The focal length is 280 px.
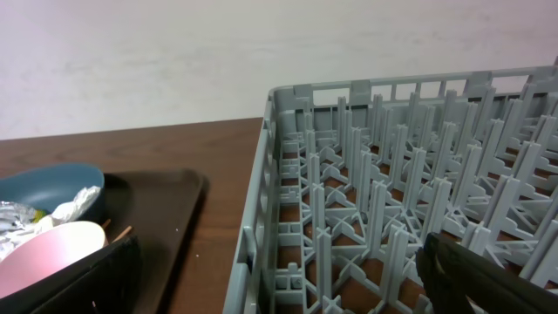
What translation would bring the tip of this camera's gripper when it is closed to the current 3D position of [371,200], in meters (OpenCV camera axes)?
(0.085, 0.005, 0.155)

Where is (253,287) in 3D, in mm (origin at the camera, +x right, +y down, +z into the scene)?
(-15, 86, 185)

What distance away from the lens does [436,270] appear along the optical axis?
8.6 cm

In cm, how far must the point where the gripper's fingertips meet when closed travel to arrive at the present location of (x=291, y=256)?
20.6

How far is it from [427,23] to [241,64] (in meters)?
0.353

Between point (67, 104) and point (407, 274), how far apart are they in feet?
2.296

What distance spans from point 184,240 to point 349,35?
45.0 cm

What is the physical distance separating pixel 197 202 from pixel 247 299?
0.785 feet

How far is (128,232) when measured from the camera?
0.345 metres

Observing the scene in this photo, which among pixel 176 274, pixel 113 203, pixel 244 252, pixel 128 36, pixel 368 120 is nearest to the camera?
pixel 244 252

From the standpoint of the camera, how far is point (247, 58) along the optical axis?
21.71 inches

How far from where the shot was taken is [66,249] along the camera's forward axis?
23.9cm

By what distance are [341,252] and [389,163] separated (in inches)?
7.04

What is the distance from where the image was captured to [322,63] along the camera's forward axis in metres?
0.552

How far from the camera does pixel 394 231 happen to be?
19.7 centimetres

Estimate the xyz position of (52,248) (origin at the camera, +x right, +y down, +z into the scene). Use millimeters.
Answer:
(-188, 78, 236)

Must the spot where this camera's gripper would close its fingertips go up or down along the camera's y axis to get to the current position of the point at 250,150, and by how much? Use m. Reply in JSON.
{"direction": "up", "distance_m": 0.044}

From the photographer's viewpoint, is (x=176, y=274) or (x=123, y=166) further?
(x=123, y=166)

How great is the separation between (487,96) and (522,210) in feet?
0.695

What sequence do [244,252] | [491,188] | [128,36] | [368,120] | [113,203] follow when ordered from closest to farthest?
[244,252] → [491,188] → [113,203] → [368,120] → [128,36]

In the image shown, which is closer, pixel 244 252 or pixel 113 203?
pixel 244 252

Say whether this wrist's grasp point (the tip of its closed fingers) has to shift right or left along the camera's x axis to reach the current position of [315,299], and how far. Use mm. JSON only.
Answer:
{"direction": "right", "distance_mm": 34}

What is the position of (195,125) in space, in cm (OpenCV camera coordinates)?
(-17.5, -6.6, 61.5)

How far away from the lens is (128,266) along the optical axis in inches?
3.45

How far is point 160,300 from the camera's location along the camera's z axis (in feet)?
0.870

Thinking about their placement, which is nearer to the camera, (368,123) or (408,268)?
(408,268)

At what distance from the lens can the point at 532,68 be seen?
1.464 feet
